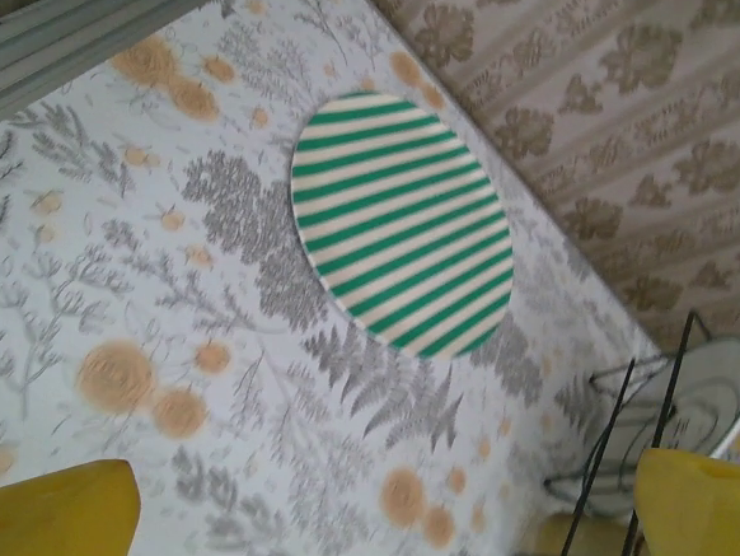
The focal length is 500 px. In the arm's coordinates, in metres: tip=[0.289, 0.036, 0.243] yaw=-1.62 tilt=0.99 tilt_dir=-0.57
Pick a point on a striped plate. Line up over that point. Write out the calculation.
Striped plate: at (403, 223)
Spot straight below the gripper: (127, 485)
Gap right in the picture ≈ 0.194 m
Gap up in the picture ≈ 0.219 m
Picture right, in the arm's axes = (cos(yaw), sin(yaw)) = (cos(-1.62), sin(-1.62)) = (-0.049, -0.999)
Picture up, in the arm's axes = (-sin(yaw), cos(yaw)) = (0.999, -0.049)
Move = gap right × picture right + gap up × picture up = 0.194 × (-0.049, -0.999) + 0.219 × (0.999, -0.049) = (0.209, -0.205) m
Target = tip + move = (0.289, 0.036) + (0.209, -0.205) = (0.498, -0.169) m
Length of the move = √(0.209² + (-0.205)²) = 0.293 m
Lined up before moving (within 0.02 m)? 0.293 ≥ 0.02, so no
